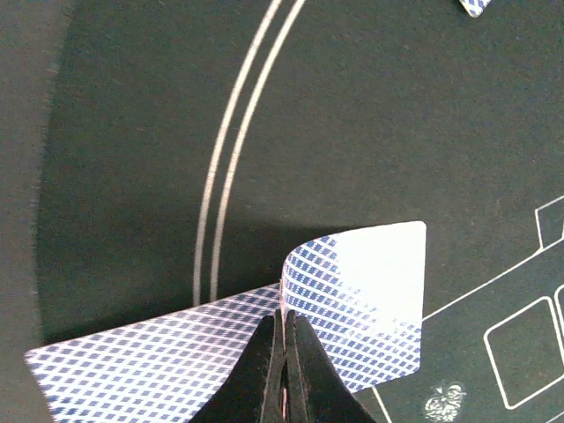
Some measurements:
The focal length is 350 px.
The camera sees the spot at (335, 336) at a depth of 12.0 centimeters.
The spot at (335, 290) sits 11.5 centimeters from the camera.
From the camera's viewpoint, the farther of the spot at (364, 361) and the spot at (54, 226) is the spot at (364, 361).
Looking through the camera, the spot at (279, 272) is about 11.3 centimeters away.
